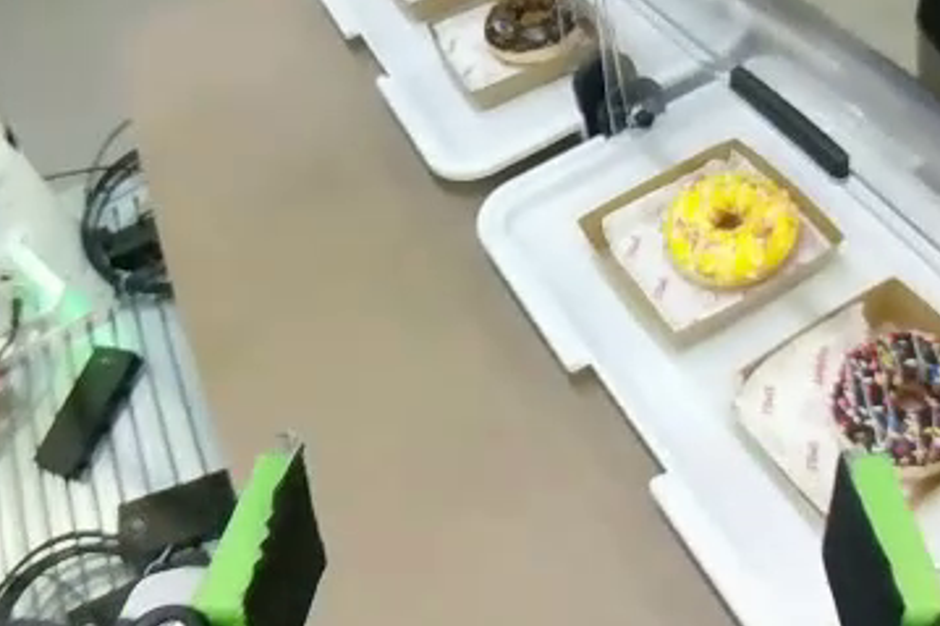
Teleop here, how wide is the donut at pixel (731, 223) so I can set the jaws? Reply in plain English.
Edge to edge, the donut at pixel (731, 223) spans 0.095 metres.
